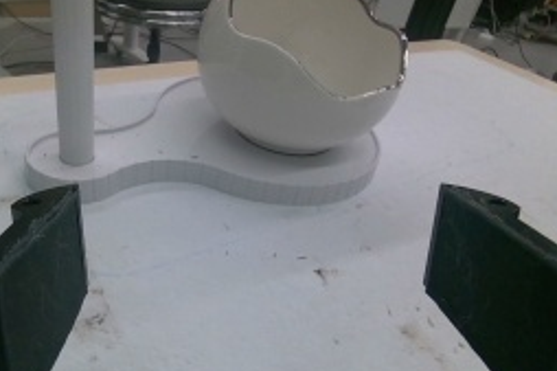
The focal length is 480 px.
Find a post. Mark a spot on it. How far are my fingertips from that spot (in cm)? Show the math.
Where the fingertips would meet: at (255, 240), depth ≈ 11.4 cm
Post: at (73, 53), depth ≈ 23.8 cm
Forward = object depth - fingertip depth = 23.8 - 11.4 = 12.4 cm
Right of the fingertips ≈ -8.1 cm
Down from the fingertips ≈ -8.5 cm
Straight-line distance = √(forward² + right² + down²) = √(12.4² + (-8.1)² + (-8.5)²) = 17.1 cm
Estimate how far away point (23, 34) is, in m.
2.206
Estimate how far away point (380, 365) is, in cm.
21.0
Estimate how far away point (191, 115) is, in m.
0.344
